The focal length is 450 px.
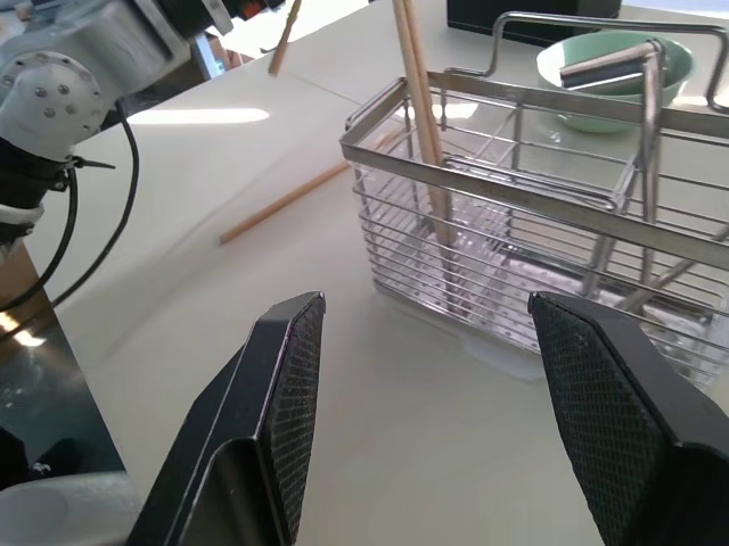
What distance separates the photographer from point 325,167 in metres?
0.468

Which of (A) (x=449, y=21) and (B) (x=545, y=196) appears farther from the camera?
(A) (x=449, y=21)

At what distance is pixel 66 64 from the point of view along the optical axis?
0.804 feet

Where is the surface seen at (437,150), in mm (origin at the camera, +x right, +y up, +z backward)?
(47, 75, -275)

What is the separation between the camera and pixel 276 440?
0.062 m

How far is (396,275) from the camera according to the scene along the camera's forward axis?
1.117 ft

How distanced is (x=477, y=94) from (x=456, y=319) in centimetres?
14.5

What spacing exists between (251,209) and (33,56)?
0.218 m

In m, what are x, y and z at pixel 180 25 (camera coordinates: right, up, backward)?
(-0.108, 0.148, -0.264)

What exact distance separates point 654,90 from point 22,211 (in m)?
0.361

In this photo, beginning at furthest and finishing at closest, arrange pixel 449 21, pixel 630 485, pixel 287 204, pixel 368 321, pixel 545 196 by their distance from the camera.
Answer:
pixel 449 21 → pixel 287 204 → pixel 368 321 → pixel 545 196 → pixel 630 485

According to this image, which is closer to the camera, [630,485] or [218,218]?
[630,485]

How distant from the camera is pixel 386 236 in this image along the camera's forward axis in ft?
1.054

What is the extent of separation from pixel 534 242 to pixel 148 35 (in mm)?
297

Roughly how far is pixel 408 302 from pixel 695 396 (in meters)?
0.272

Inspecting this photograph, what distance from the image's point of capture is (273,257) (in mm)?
389

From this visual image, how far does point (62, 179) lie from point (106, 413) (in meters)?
0.162

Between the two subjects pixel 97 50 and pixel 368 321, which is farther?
pixel 368 321

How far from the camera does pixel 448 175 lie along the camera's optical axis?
0.677 ft

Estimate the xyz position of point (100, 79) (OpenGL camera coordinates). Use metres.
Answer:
(-0.153, 0.114, -0.260)

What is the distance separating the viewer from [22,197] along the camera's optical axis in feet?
0.895

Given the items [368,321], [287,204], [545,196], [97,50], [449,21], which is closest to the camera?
[545,196]

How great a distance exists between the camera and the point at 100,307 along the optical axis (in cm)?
37.8
